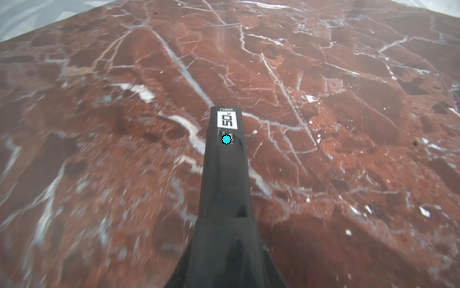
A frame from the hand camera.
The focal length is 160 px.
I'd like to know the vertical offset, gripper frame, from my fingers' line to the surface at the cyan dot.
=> up: 4.7cm
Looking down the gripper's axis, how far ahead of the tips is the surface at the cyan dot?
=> about 2.6cm
